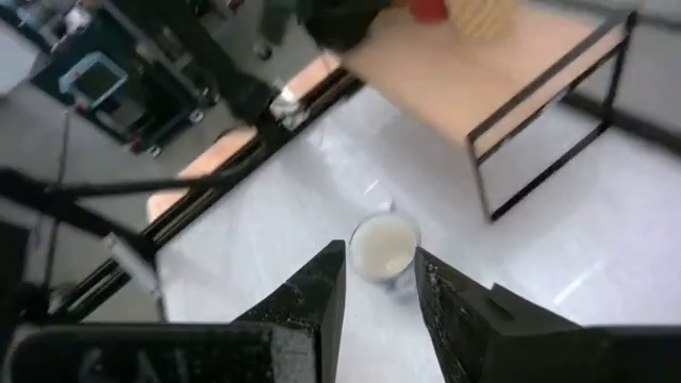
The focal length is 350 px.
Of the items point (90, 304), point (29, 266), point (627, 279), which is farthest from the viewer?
point (29, 266)

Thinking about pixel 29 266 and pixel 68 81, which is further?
pixel 29 266

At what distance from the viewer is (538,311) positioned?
62 mm

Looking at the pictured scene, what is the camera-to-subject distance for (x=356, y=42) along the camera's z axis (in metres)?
0.528

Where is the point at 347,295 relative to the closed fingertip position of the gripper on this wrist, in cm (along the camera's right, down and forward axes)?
(-0.3, 12.7, 38.5)

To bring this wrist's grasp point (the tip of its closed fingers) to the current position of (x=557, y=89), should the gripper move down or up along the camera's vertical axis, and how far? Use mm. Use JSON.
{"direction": "up", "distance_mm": 124}

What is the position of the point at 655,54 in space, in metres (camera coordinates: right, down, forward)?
(0.440, -0.195, 0.479)

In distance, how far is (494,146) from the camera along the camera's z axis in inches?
13.76

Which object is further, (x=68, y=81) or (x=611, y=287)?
(x=68, y=81)

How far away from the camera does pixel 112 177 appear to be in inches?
111.50

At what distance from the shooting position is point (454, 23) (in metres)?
0.461

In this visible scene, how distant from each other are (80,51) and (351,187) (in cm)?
240.7

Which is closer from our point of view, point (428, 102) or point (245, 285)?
point (428, 102)

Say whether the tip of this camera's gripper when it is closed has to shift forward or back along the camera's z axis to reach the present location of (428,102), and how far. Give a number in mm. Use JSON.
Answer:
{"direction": "forward", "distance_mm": 306}

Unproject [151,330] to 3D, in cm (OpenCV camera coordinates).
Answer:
(-2.0, 1.4, 3.5)

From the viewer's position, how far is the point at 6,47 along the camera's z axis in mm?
3984

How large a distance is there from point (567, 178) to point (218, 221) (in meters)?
0.603

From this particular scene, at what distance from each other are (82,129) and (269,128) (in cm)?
406.7

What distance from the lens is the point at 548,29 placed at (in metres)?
0.392

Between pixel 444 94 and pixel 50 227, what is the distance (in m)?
3.680

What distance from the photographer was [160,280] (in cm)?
67.7

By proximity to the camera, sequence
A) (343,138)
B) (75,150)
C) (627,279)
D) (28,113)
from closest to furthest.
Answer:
(627,279) → (343,138) → (75,150) → (28,113)

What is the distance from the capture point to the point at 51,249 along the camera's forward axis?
274.2cm

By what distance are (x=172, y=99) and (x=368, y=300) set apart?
8.807 feet

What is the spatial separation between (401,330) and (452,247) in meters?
0.128

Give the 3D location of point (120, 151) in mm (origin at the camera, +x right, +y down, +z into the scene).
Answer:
(-1952, -372, 3010)

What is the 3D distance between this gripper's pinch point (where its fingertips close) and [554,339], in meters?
0.067
